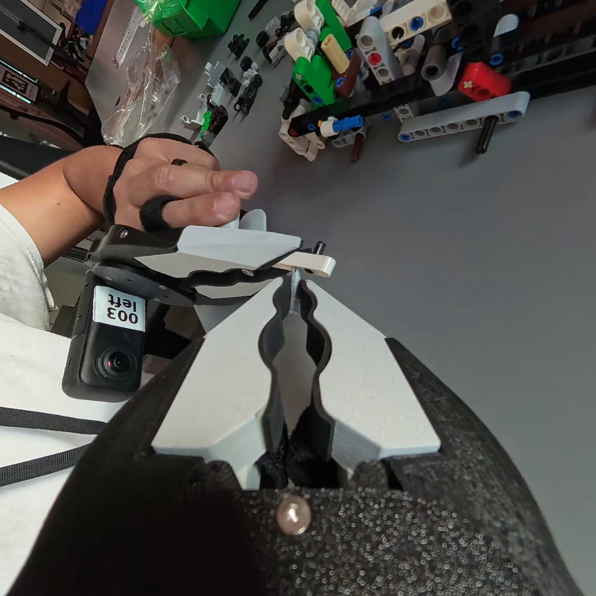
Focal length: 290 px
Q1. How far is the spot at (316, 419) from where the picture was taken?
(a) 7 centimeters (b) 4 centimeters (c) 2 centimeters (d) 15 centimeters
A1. a

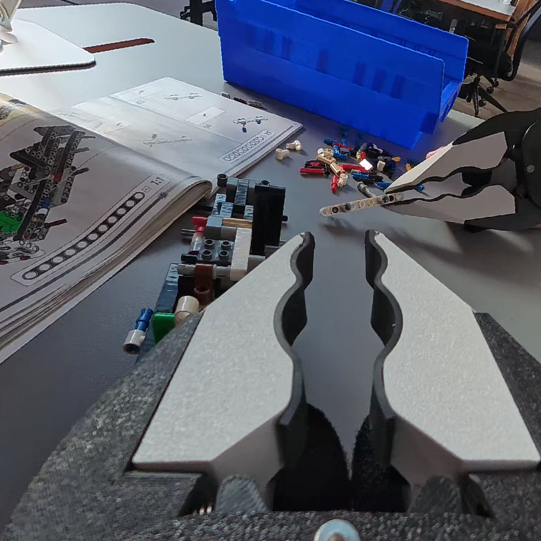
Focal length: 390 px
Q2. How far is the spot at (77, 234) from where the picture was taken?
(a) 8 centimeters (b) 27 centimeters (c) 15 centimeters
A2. b

